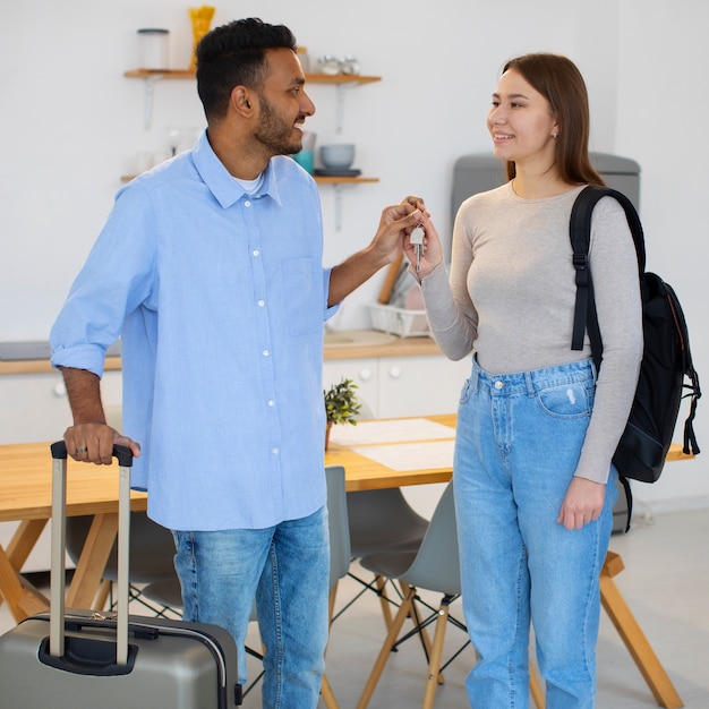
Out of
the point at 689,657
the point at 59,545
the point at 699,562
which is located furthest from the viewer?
the point at 699,562

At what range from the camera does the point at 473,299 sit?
7.88ft

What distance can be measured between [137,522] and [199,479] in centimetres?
128

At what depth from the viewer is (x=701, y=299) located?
5352mm

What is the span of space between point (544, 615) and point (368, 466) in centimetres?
85

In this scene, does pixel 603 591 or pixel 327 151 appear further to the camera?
pixel 327 151

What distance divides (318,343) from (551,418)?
48 cm

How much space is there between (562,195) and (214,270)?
0.73 m

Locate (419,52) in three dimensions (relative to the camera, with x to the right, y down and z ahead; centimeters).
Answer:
(30, -137, 515)

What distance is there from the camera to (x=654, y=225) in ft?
17.1

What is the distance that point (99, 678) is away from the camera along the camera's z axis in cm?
185

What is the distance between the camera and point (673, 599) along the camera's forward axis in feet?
13.6

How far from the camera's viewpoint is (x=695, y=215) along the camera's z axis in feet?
17.4

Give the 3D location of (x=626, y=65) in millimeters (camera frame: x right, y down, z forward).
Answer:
(1217, -1293, 5078)

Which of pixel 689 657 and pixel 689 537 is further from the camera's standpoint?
pixel 689 537

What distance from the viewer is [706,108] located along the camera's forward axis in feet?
17.3

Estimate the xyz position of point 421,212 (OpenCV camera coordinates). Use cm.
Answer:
(14, -30, 237)

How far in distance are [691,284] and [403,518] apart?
2.45m

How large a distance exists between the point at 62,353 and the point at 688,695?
2.24 metres

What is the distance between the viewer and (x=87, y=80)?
4.63 metres

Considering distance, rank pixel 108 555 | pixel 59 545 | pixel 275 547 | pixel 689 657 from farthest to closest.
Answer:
pixel 689 657
pixel 108 555
pixel 275 547
pixel 59 545

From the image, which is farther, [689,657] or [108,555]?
[689,657]

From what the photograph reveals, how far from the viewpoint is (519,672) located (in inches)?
95.0
